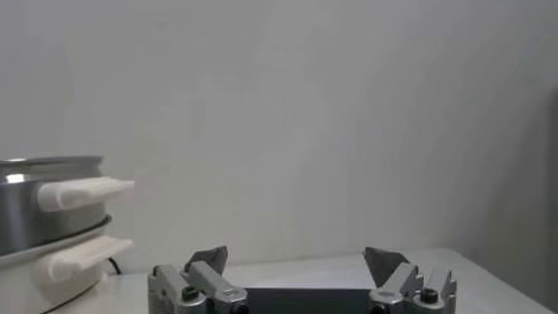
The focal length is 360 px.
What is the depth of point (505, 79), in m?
0.67
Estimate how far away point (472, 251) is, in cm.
68.9
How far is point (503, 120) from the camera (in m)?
0.67
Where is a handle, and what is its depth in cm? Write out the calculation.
Position in the image: (69, 194)
Edges: (38, 198), (132, 187)
Apparent span = √((132 − 38)² + (198 − 187)²) = 95 px
Actual span ≈ 8.4 cm
Distance = focal length × actual span ÷ apparent span = 360 × 8.4 ÷ 95 = 31.8 cm
